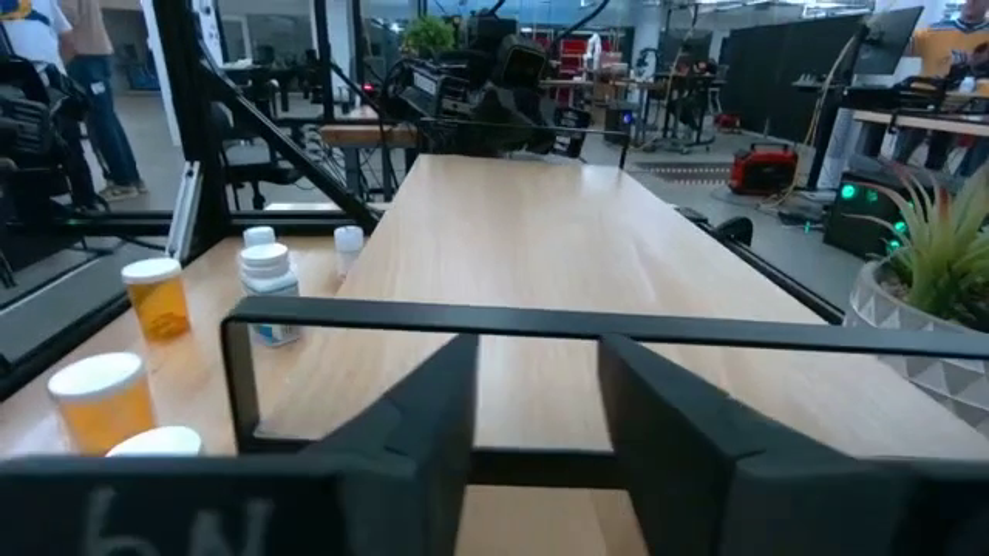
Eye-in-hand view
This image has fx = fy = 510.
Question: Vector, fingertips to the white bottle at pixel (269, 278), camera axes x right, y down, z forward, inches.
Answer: (-7.9, -0.7, 12.6)

